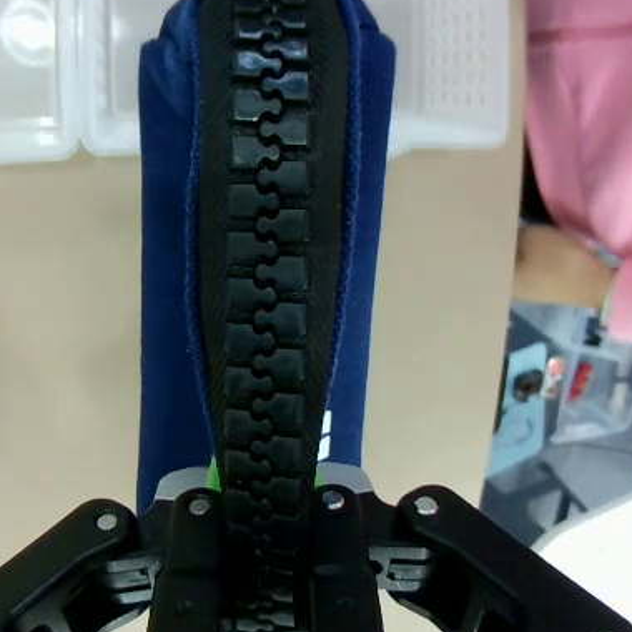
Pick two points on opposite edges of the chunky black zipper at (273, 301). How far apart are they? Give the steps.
True span ≈ 2.1 cm
Endpoints: (201, 301), (335, 302)
Span in pixels = √((335 - 201)² + (302 - 301)²) = 134 px
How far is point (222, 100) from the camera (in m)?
0.087
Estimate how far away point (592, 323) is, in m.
1.518
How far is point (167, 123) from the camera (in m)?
0.139
